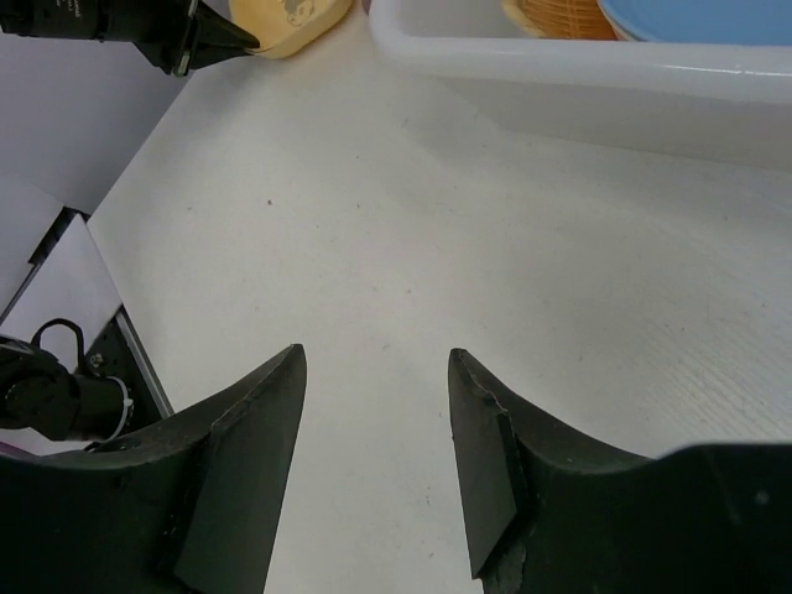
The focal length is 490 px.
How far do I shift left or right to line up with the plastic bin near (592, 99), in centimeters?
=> right 10.5 cm
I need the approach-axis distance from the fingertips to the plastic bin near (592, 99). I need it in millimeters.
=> 155 mm
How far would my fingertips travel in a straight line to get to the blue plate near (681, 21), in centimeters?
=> 24.4 cm
